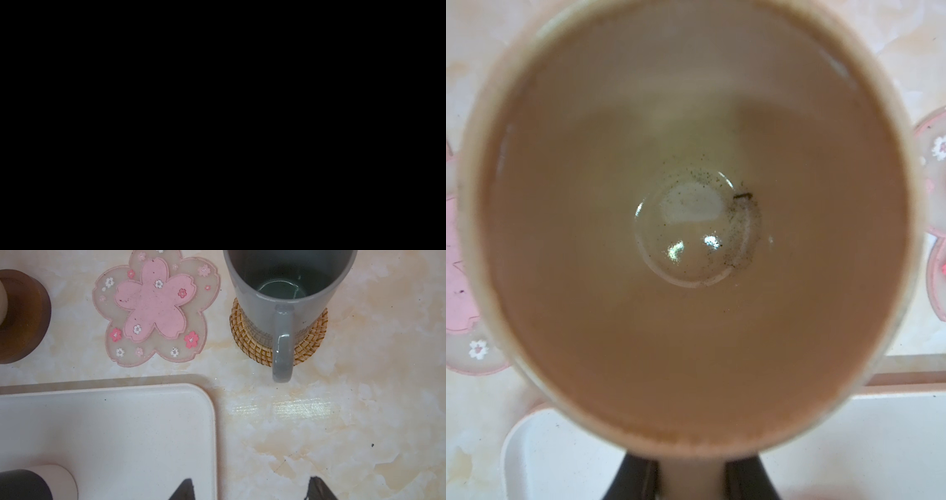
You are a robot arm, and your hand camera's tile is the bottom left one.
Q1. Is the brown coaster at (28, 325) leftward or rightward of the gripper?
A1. Left

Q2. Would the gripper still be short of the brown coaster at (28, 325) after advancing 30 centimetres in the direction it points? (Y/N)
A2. N

